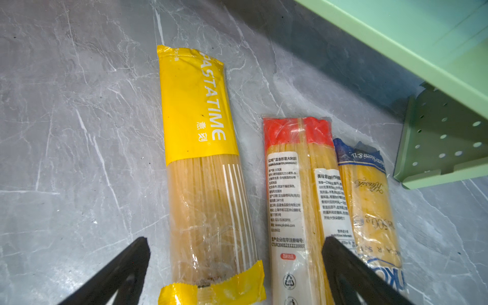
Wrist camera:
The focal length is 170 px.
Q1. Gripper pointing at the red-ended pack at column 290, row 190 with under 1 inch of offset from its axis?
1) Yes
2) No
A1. 2

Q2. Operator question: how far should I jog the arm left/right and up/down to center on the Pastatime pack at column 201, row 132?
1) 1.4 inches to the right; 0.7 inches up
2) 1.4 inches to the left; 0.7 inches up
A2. 2

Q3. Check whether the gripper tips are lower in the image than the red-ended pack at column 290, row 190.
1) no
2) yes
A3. 2

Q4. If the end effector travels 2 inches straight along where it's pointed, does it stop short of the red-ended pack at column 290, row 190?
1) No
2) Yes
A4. 2

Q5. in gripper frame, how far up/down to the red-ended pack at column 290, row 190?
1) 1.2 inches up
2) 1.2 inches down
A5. 2

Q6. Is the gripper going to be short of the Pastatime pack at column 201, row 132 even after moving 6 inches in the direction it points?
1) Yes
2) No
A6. 2

